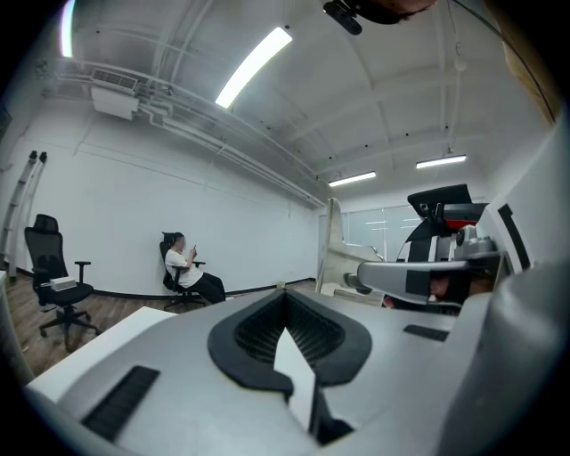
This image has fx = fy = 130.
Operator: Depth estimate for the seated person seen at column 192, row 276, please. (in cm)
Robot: 160.7 centimetres
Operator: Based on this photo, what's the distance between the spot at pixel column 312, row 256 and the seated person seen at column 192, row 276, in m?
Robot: 4.119 metres
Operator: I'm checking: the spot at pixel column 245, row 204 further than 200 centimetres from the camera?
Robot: Yes
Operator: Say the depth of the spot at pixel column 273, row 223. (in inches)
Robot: 142.5 inches
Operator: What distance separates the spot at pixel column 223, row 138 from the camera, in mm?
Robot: 2251 millimetres
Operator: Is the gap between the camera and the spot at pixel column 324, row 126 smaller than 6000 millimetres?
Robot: Yes
